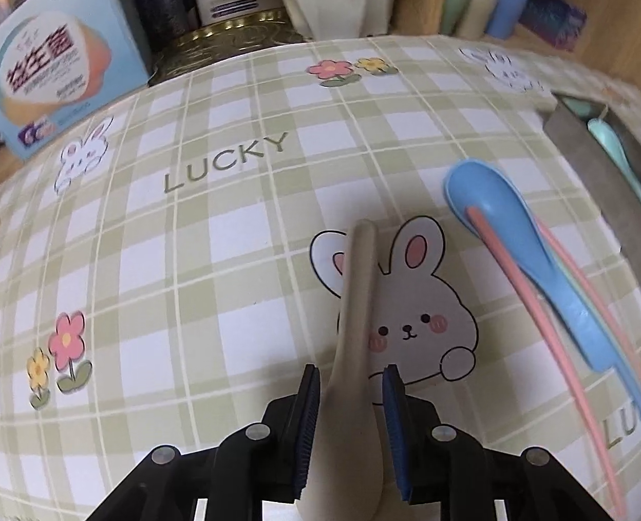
The estimated distance from the beige spoon near <352, 361> to the gold tin near <233, 38> is 0.48 m.
Relative to the blue spoon near <516, 248>, the gold tin near <233, 38> is further back by 0.23 m.
As for the spot at pixel <360, 207> and the spot at pixel <517, 346>, the farther away is the spot at pixel <360, 207>.
